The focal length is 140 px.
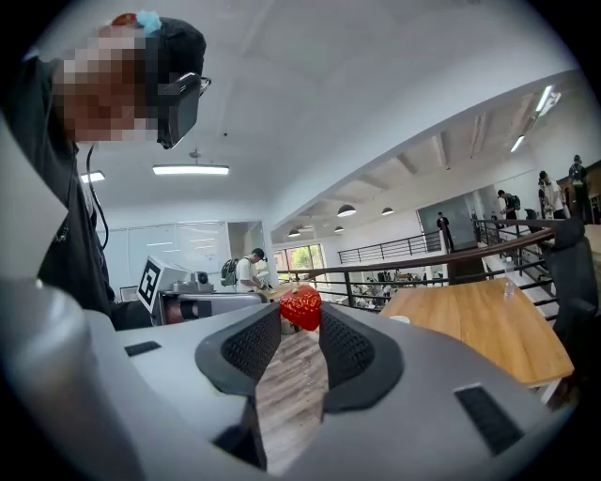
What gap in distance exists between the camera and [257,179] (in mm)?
3243

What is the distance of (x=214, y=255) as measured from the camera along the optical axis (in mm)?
2511

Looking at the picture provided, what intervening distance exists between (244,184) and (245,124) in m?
1.397

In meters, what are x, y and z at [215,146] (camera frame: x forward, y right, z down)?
(2.068, -1.544, -1.668)

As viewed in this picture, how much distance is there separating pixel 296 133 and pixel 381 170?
10.667 feet

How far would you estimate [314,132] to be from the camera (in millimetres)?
1876

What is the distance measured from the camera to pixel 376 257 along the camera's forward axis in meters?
6.207

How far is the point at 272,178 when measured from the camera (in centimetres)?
303.8

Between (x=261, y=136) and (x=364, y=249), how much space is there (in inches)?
251.40

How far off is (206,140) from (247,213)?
166.4 centimetres

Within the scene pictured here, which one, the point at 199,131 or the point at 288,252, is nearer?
the point at 199,131

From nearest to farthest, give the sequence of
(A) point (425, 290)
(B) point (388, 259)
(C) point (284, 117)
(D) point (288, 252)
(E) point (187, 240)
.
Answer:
(A) point (425, 290) < (C) point (284, 117) < (E) point (187, 240) < (B) point (388, 259) < (D) point (288, 252)

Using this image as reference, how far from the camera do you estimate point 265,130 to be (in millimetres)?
2055

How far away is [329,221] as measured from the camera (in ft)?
23.584

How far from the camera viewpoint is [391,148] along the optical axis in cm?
107.3

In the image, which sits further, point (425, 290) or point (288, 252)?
point (288, 252)

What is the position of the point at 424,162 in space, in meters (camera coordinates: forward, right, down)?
(3.522, 4.097, -2.525)
